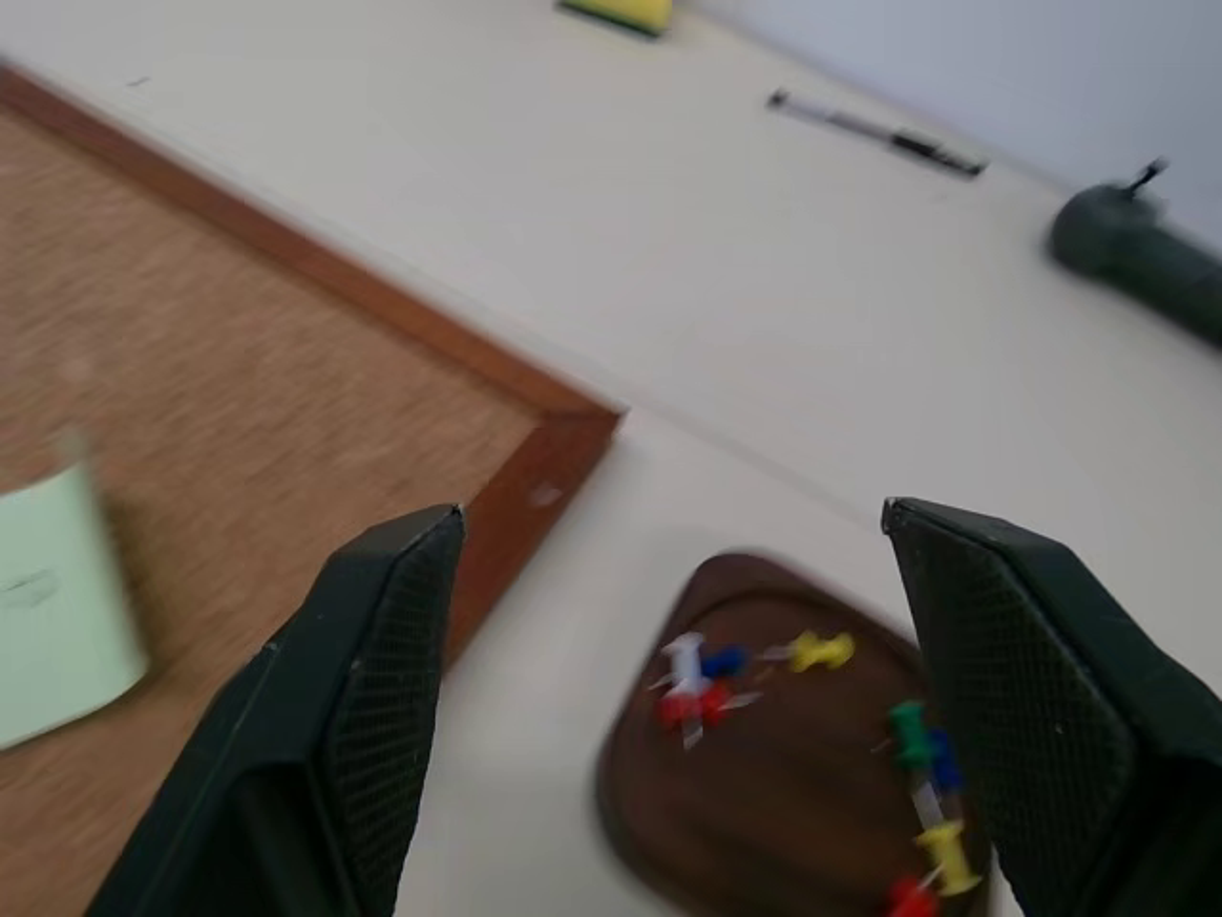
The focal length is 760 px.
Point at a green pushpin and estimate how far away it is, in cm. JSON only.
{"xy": [913, 755], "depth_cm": 17.4}
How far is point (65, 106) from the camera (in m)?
0.25
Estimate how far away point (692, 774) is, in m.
0.16
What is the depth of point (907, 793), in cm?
17.1
